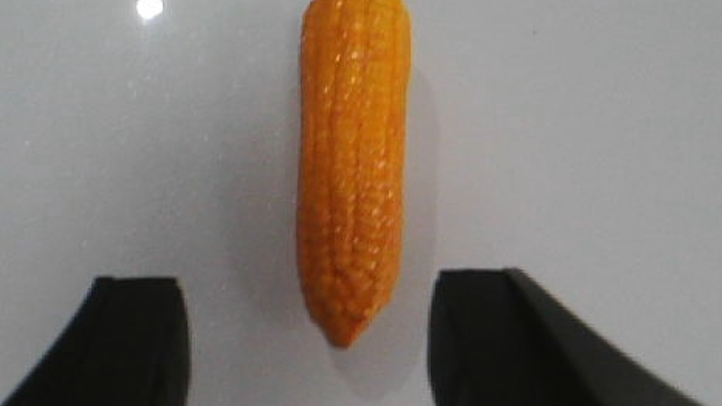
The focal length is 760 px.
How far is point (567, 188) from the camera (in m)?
0.31
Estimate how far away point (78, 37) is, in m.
0.34
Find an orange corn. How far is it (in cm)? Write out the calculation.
Pixel: (357, 25)
Endpoints: (300, 160), (401, 162)
Size in the image = sqrt((401 - 300)**2 + (162 - 160)**2) = 101 px
Real size ~ 3.7 cm
Depth = focal length * real size / size in the image = 760 * 3.7 / 101 = 27.8 cm
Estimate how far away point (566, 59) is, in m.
0.33
